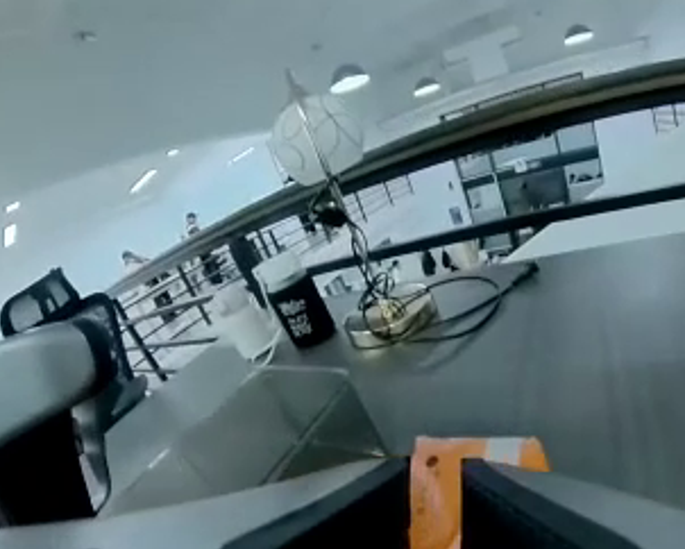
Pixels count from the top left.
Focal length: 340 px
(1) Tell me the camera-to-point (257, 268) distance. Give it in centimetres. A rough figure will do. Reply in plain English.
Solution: I'd estimate 58 cm.
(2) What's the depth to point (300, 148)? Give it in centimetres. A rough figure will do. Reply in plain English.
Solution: It's 46 cm away.
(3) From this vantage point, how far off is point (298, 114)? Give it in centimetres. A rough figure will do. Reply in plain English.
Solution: I'd say 45 cm.
